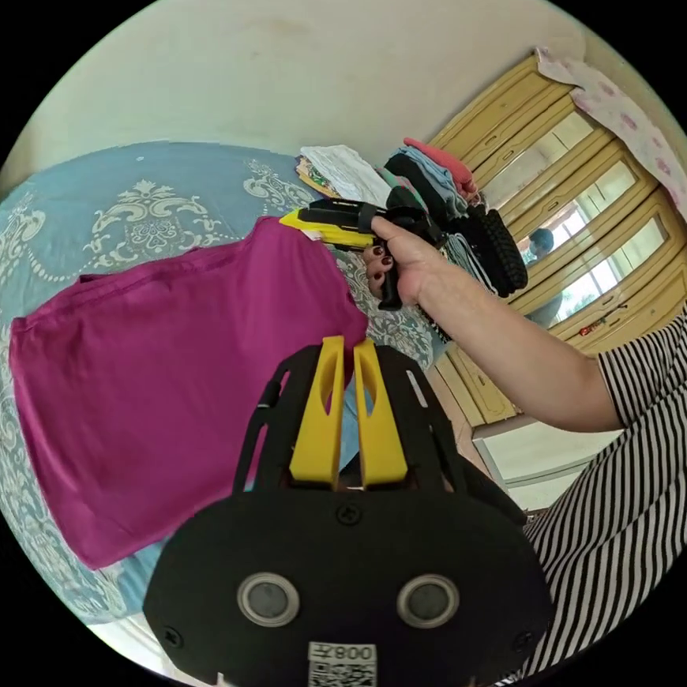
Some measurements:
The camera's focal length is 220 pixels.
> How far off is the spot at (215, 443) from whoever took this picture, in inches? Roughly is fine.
Its depth is about 11 inches.
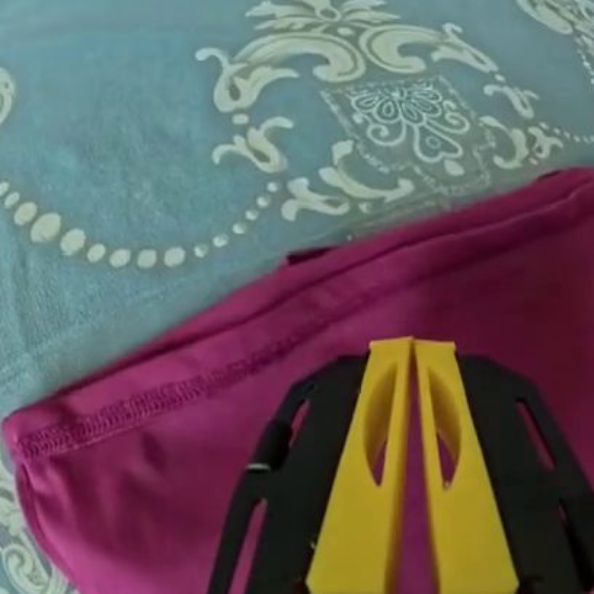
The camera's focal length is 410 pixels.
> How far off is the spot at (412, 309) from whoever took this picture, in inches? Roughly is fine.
Its depth is about 11 inches.
